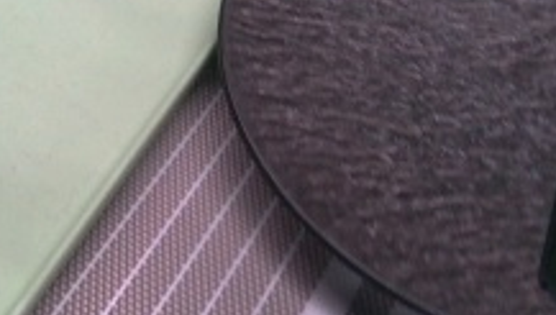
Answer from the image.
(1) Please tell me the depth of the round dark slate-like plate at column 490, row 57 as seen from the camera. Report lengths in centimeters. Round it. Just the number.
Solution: 22
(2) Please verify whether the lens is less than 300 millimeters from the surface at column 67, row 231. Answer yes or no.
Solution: yes
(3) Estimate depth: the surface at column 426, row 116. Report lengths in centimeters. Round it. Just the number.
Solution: 20
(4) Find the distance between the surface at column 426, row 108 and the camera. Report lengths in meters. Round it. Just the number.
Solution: 0.20
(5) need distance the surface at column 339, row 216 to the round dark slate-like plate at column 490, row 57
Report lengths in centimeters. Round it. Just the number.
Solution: 9
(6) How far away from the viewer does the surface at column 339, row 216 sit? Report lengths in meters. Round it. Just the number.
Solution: 0.17
